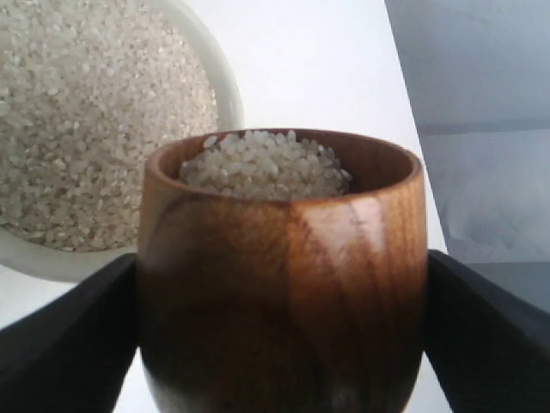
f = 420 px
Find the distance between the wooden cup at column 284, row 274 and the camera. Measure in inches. Its depth is about 2.9 inches.
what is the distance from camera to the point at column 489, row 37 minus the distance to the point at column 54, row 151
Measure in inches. The point at column 489, row 37 is farther by 12.0 inches.
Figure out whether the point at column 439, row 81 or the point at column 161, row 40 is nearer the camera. The point at column 161, row 40.
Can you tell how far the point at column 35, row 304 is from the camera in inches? About 7.7 inches from the camera.
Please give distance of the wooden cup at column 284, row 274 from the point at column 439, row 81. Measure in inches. I'd say 20.5 inches.
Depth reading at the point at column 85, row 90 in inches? 6.8 inches from the camera.
